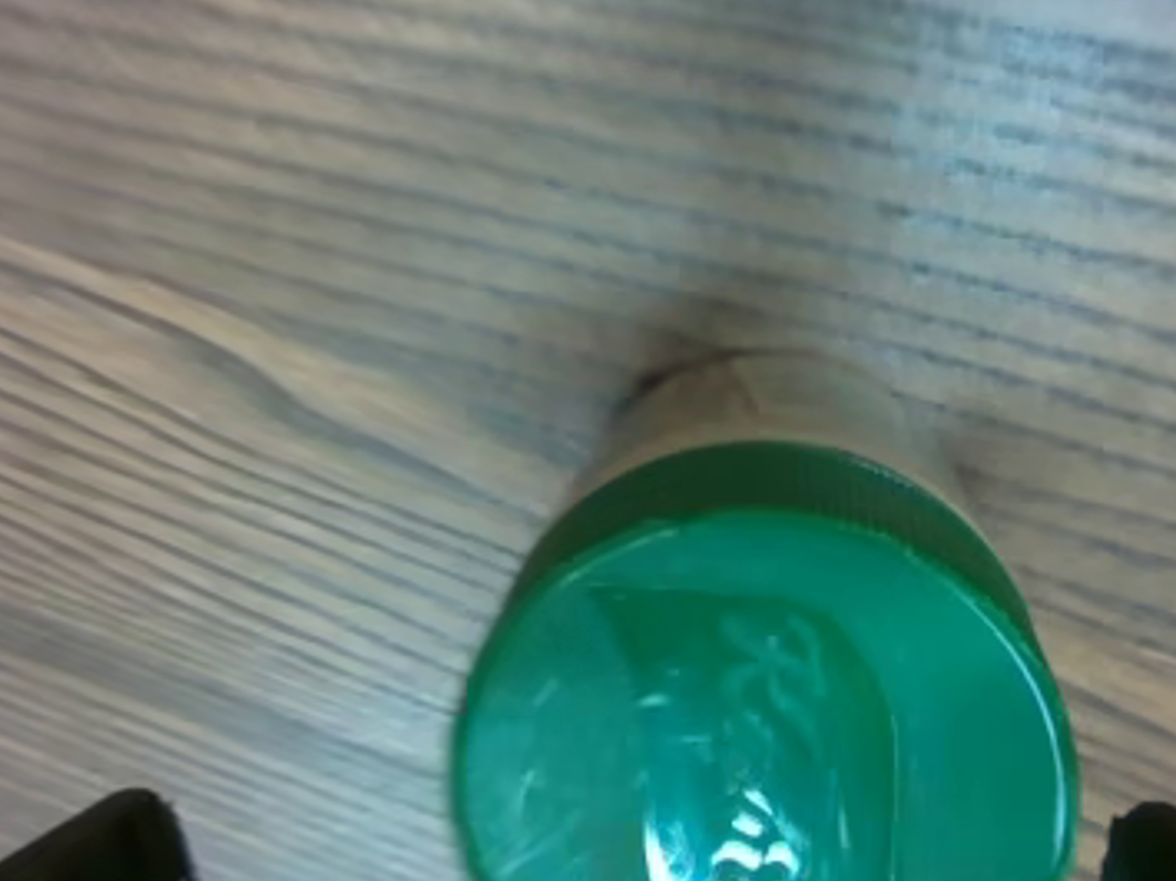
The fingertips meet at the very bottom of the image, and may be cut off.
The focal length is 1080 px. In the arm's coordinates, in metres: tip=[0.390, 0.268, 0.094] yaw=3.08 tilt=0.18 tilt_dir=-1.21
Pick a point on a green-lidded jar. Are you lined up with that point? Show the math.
Green-lidded jar: pixel (763, 760)
Spot straight below the gripper: (679, 763)
Offset right in the picture ≈ 0.009 m
Offset up in the picture ≈ 0.001 m
Picture right, in the arm's axes = (cos(yaw), sin(yaw)) = (cos(3.08), sin(3.08)) = (-0.998, 0.062)
Picture up, in the arm's axes = (-sin(yaw), cos(yaw)) = (-0.062, -0.998)
Move = offset right × picture right + offset up × picture up = 0.009 × (-0.998, 0.062) + 0.001 × (-0.062, -0.998) = (-0.009, 0.000) m
Target = tip + move = (0.390, 0.268) + (-0.009, 0.000) = (0.381, 0.268) m
Distance to move = √((-0.009)² + 0.000²) = 0.009 m
Lined up (within 0.02 m)? 0.009 < 0.02, so yes
